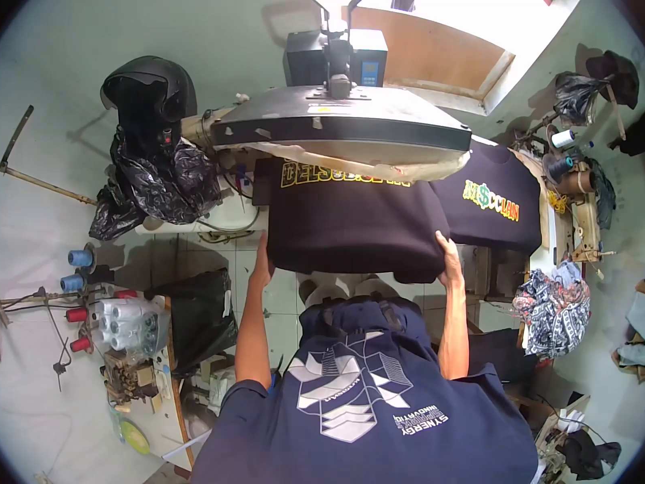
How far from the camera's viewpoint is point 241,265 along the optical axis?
5.103ft

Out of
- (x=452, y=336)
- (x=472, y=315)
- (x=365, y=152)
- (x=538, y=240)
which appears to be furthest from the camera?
(x=472, y=315)

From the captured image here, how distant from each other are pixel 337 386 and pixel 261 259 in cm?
38.7

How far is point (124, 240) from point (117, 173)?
77.1cm

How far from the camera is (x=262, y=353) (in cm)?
45.2

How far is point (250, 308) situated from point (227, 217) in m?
0.391

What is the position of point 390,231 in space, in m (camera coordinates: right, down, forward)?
(0.163, -0.026, 0.581)

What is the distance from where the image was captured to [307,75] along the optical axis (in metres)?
0.592

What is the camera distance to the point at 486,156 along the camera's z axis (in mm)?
733

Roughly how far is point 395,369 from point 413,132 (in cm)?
35.9

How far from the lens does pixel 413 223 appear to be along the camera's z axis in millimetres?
565

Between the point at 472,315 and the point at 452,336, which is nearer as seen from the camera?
the point at 452,336

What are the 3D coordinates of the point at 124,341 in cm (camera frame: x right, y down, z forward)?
(-66.2, 33.3, 57.5)

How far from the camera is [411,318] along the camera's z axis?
51.9 centimetres

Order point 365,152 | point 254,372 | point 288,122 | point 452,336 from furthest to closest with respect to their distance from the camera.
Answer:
point 452,336
point 254,372
point 365,152
point 288,122

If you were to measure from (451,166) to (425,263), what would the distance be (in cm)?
30.1

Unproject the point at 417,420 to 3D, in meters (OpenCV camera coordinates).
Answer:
(0.111, 0.207, 0.217)

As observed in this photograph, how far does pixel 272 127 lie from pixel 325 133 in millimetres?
71

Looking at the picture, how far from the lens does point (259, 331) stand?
0.494m

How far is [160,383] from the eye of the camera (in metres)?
0.762

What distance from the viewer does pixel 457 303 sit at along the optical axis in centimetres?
49.7

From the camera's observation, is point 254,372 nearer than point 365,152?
No

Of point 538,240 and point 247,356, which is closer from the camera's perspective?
point 247,356
